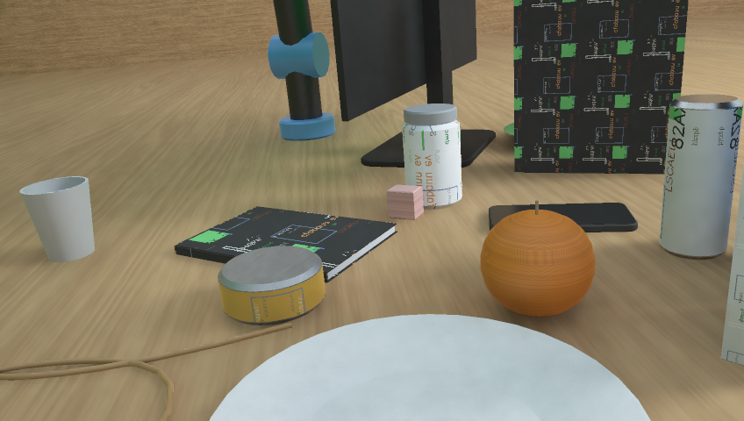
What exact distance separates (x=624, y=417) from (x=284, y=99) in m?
1.463

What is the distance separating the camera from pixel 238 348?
17.57 inches

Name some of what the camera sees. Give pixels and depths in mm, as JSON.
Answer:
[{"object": "can", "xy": [271, 285], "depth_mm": 465}, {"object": "cup", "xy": [61, 217], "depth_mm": 621}]

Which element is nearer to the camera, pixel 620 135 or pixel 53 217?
pixel 53 217

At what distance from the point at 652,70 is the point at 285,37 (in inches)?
24.52

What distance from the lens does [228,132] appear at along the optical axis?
1277mm

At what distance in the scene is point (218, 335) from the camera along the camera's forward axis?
467 millimetres

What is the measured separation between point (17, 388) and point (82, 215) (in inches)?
9.93

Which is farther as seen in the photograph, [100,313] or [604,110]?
[604,110]

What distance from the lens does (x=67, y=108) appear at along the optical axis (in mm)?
1872

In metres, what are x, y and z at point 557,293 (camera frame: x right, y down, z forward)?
(0.127, 0.057, 0.419)

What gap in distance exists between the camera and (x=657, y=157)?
758 millimetres

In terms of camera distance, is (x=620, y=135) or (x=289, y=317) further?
(x=620, y=135)

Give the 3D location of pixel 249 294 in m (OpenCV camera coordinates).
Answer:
(-0.093, 0.063, 0.465)

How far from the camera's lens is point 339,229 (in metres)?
0.639

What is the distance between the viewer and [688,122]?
49.3 centimetres

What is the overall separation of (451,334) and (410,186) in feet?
0.961

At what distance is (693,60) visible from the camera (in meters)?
1.759
